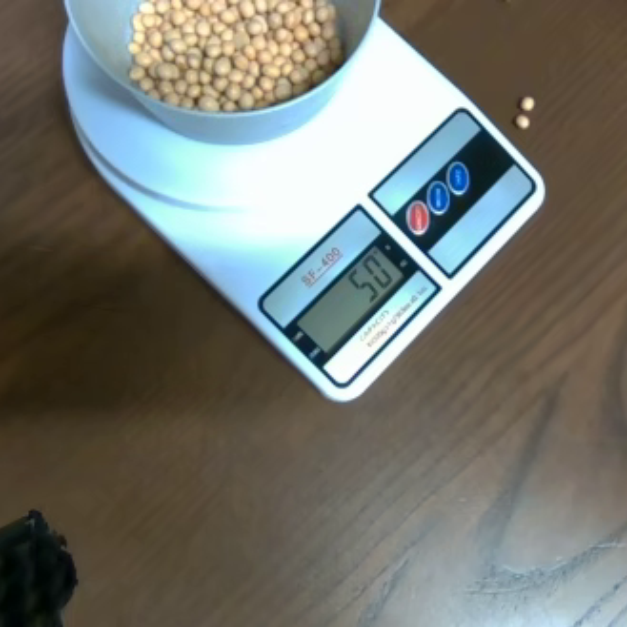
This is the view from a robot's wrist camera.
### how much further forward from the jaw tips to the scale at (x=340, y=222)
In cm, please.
20.9 centimeters forward.

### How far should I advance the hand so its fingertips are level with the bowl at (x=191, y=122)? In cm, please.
Something like 17.4 centimeters.

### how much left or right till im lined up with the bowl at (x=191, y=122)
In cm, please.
Approximately 6.4 centimeters left.

